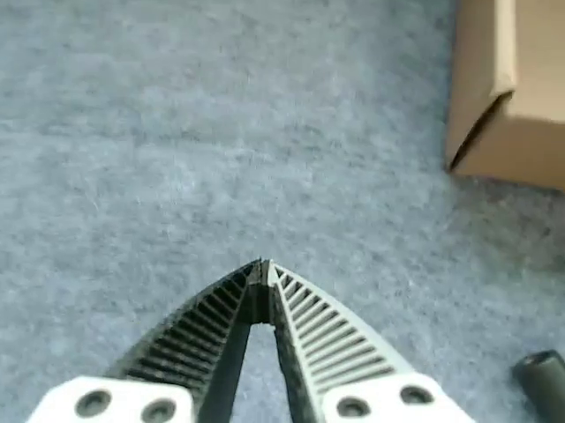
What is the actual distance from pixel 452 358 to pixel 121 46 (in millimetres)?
222

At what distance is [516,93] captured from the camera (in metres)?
0.12

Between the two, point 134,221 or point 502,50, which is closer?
point 502,50

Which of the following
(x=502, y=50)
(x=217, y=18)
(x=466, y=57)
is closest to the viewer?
(x=502, y=50)

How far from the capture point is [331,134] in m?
0.19

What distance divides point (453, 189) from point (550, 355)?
0.07 metres

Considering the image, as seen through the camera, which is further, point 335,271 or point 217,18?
point 217,18

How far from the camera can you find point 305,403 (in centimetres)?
8.1

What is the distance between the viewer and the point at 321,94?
19.9 cm

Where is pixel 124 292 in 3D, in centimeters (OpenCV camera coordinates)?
(-6.7, 3.8, 17.7)

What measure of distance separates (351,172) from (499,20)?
0.261ft

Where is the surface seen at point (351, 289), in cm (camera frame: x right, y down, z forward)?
(3.2, 3.5, 16.9)

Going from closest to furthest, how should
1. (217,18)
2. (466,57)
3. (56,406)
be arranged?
(56,406), (466,57), (217,18)

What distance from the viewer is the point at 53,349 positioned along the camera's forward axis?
6.78 inches

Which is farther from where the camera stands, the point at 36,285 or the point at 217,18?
the point at 217,18

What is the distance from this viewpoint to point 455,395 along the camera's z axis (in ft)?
0.51

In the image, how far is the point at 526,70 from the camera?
0.19 m

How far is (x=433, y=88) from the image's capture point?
19.4 centimetres

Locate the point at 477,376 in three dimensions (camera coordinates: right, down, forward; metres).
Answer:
(0.078, 0.066, 0.155)

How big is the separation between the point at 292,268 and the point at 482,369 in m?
0.08

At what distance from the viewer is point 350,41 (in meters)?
0.21

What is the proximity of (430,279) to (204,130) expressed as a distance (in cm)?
12.5

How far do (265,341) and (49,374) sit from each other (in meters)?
0.09
